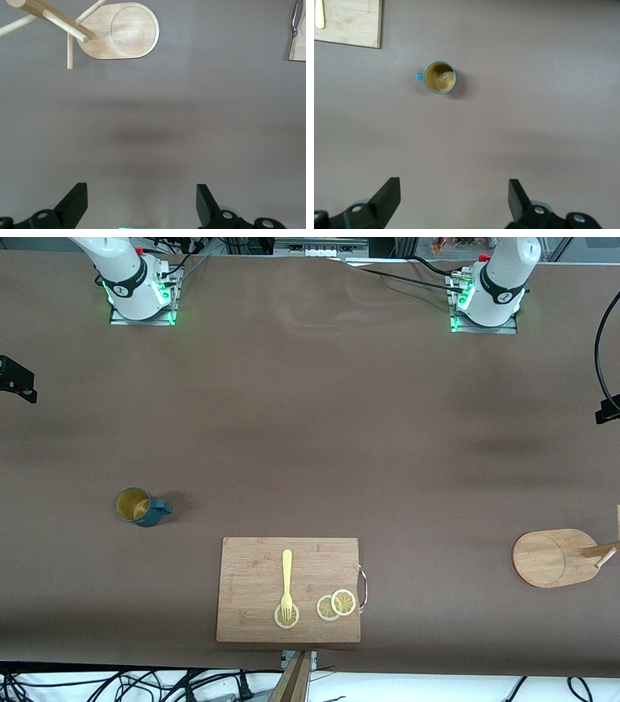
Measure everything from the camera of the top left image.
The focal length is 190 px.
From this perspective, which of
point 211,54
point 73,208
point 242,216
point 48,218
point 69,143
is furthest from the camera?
point 242,216

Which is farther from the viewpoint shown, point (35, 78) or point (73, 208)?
point (35, 78)

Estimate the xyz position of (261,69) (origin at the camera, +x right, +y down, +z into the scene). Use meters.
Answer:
(0.308, -0.135, 0.530)

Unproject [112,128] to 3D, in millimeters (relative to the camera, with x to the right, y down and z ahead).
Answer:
(-127, 36, 562)

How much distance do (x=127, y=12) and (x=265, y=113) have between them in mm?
495

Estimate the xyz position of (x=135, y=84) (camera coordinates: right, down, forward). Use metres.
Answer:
(-0.054, -0.092, 0.528)

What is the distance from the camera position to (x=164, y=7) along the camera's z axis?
478 millimetres

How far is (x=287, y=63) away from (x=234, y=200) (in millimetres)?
479

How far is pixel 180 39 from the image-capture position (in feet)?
1.640

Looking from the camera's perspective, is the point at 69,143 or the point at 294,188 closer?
the point at 69,143

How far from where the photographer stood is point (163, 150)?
1.930 feet

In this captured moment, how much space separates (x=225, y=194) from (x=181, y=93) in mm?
392

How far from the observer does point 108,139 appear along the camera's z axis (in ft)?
1.874

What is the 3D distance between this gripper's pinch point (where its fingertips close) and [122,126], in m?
0.408

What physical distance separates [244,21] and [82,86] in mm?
477

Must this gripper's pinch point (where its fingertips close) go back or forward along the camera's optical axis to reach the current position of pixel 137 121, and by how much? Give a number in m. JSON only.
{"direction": "forward", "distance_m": 0.395}

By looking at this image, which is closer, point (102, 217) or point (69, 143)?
point (69, 143)

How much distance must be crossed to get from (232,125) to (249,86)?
12.5cm

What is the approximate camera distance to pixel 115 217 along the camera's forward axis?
654 mm

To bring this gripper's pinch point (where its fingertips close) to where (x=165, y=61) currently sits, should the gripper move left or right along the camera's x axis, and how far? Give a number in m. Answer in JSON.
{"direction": "right", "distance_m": 0.040}

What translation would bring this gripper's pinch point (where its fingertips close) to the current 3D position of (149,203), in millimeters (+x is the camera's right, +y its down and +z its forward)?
(-6, 243, 478)

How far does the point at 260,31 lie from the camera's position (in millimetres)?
501

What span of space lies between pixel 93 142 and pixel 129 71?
0.241m

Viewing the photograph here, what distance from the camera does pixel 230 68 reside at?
0.525 m

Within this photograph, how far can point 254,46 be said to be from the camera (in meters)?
0.512

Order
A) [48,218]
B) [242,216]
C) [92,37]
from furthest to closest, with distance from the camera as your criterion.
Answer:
[242,216]
[92,37]
[48,218]

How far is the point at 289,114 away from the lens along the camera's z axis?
1.870 feet
